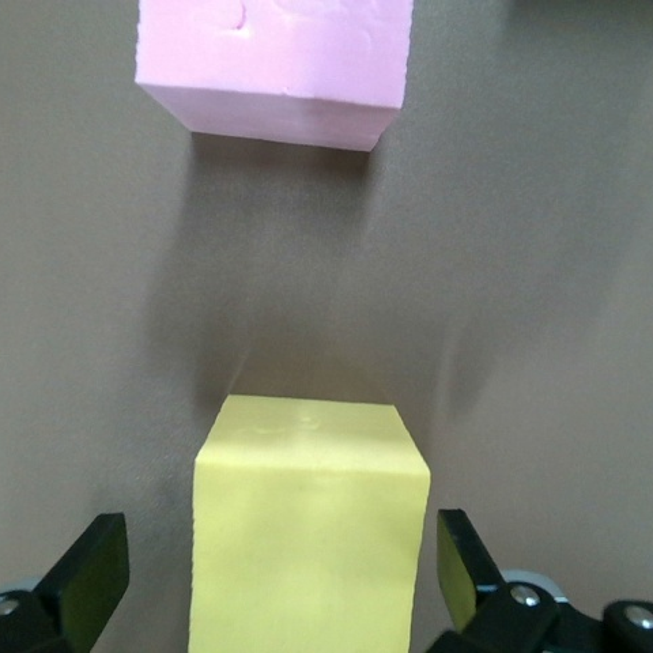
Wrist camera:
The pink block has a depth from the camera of 12 cm.
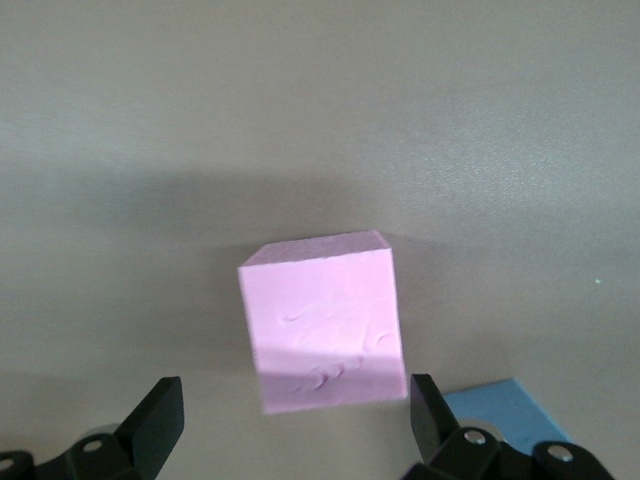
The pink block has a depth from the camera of 15 cm.
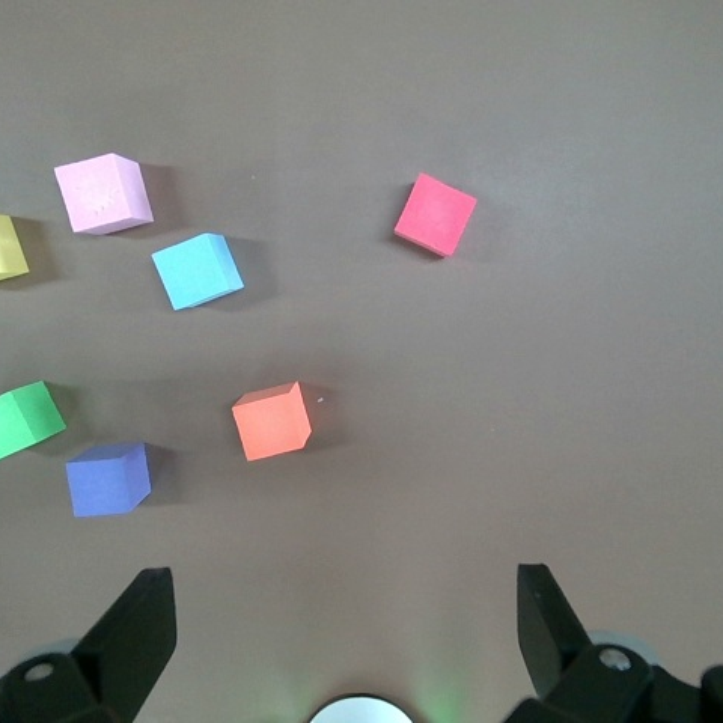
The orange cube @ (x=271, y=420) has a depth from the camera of 59 cm.
